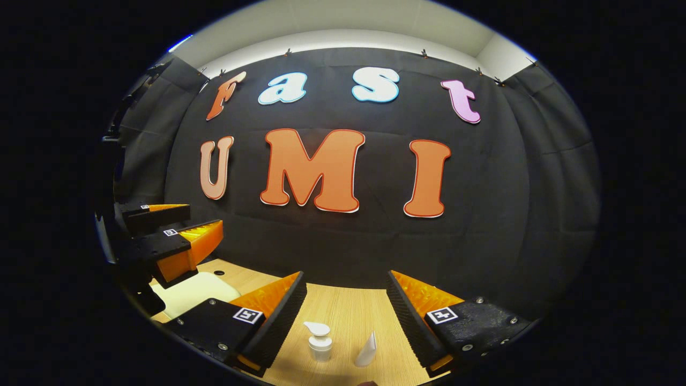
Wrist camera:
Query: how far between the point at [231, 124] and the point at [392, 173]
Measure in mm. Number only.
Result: 697
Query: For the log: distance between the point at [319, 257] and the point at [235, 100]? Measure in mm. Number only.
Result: 866
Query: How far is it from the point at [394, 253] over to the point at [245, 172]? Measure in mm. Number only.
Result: 646
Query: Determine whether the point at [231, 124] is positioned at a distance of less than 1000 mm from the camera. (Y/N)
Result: Y
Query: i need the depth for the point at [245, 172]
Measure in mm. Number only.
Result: 566
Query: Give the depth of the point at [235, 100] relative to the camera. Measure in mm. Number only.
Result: 551
